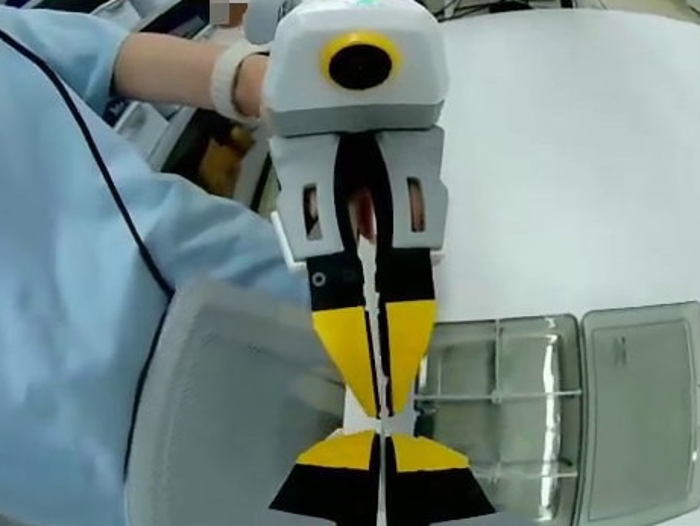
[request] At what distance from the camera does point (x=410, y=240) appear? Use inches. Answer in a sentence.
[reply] The distance between the lens and point (x=410, y=240) is 5.1 in.
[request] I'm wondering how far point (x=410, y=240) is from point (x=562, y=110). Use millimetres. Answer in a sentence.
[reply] From point (x=562, y=110) to point (x=410, y=240) it is 332 mm.
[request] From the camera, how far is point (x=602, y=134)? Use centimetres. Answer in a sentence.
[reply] Point (x=602, y=134) appears at a camera distance of 25.6 cm.
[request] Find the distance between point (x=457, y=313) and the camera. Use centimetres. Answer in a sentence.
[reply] The camera sees point (x=457, y=313) at a depth of 25.8 cm.
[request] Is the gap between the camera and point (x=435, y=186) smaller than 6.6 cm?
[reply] No.
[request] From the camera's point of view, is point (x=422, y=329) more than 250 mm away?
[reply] No.
